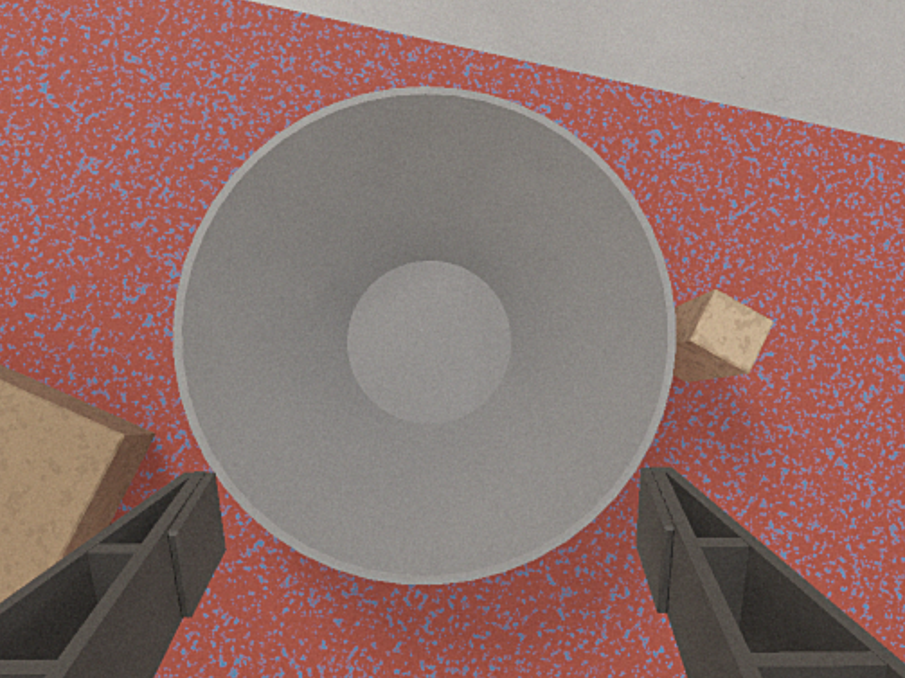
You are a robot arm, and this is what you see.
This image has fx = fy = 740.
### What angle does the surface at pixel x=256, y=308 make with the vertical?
Roughly 38 deg

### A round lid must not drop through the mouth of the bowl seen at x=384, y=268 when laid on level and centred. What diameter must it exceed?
Roughly 15.8 centimeters

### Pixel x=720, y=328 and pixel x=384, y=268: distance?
Roughly 13.3 centimeters

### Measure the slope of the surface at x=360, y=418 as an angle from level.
Roughly 51 deg

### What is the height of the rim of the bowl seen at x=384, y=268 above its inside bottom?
Roughly 6.0 centimeters

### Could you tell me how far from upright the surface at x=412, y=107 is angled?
Roughly 35 deg

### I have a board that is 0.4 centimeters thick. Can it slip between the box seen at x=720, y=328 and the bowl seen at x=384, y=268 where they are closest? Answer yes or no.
Yes

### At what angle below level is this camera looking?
Roughly 84 deg

